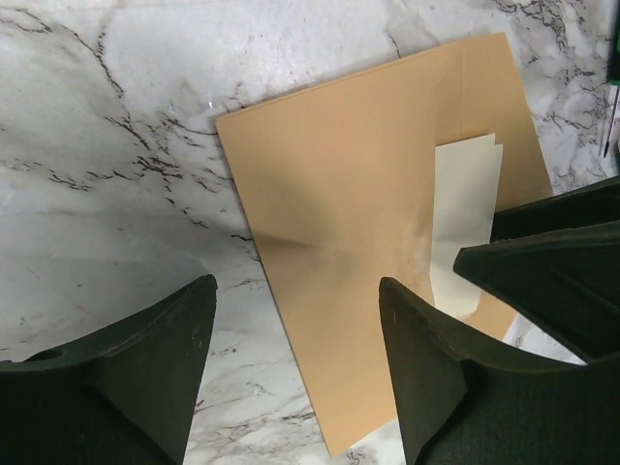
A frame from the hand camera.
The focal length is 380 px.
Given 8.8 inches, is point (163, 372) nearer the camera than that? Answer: yes
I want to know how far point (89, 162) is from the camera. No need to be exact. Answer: approximately 5 inches
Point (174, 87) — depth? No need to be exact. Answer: approximately 5 inches
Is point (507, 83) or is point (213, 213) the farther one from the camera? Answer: point (507, 83)
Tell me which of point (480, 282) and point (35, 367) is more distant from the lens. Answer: point (480, 282)
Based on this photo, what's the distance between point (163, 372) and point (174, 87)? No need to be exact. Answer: approximately 3 inches
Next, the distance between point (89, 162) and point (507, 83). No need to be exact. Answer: approximately 7 inches
